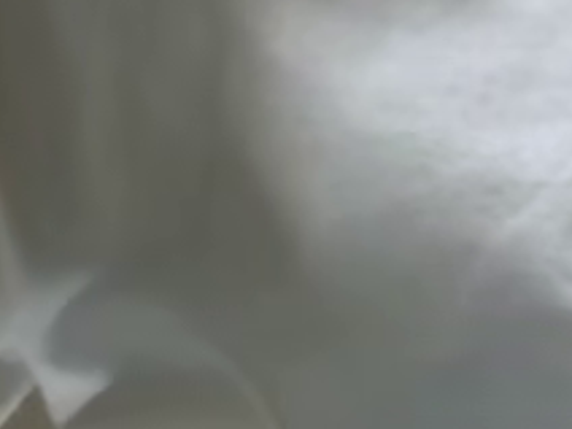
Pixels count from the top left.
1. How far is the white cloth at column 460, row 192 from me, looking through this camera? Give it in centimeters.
It's roughly 14.6 cm from the lens.
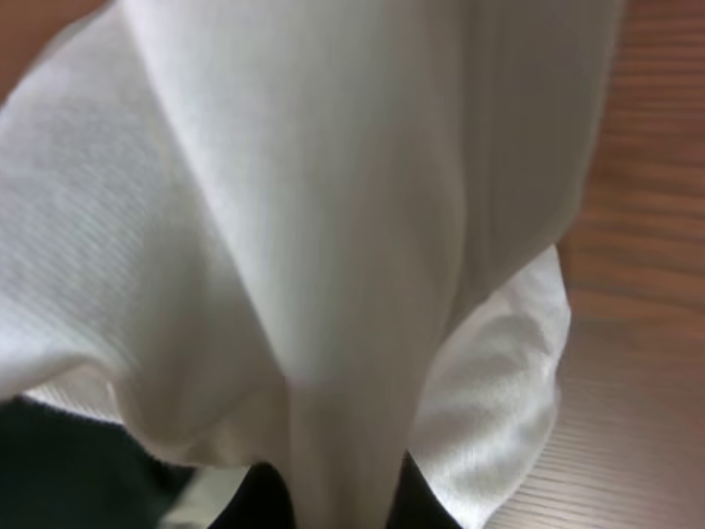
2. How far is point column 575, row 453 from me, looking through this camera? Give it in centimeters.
It's roughly 23.4 cm from the lens.
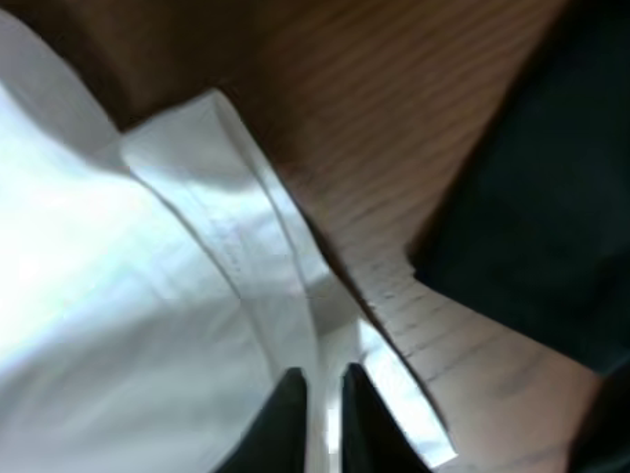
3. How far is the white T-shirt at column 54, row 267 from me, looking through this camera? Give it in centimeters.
It's roughly 13.6 cm from the lens.
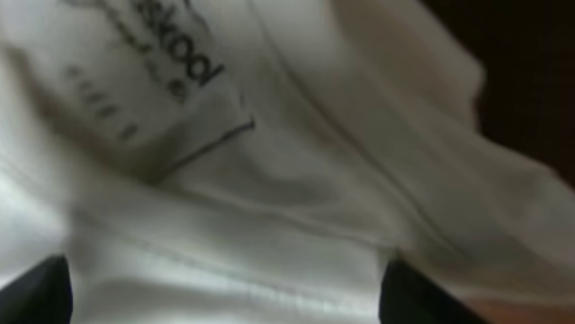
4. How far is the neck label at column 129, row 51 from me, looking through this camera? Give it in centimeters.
It's roughly 9.9 cm from the lens.
